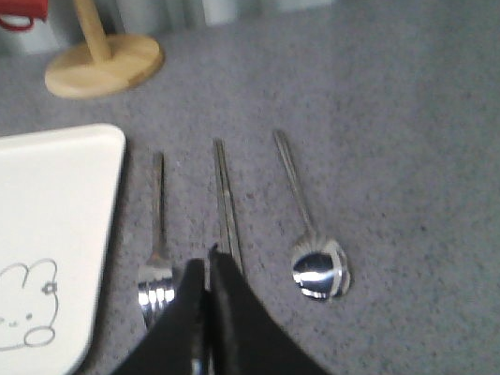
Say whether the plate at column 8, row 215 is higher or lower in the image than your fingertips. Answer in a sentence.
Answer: The plate at column 8, row 215 is higher in the image.
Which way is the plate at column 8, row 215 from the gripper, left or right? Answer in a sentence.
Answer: Compared with the jaws, the plate at column 8, row 215 is off to the left.
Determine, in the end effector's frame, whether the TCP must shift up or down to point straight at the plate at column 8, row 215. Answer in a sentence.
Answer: For pointing at the plate at column 8, row 215, the required vertical shift in the gripper's frame is down.
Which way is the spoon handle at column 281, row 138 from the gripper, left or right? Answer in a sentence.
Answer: Compared with the jaws, the spoon handle at column 281, row 138 is off to the right.
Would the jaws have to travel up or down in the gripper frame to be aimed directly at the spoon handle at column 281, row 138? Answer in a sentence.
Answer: In the end effector's frame, the vertical direction toward the spoon handle at column 281, row 138 is down.
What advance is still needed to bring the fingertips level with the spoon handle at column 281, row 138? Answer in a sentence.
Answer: To be level with the spoon handle at column 281, row 138, the gripper must still advance 29.9 centimeters.
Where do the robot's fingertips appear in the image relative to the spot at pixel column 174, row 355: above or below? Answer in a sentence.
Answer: In the image, the robot's fingertips are above the spot at pixel column 174, row 355.
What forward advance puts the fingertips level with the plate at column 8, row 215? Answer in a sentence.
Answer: The approach-axis offset between the TCP and the plate at column 8, row 215 is 25.9 centimeters.
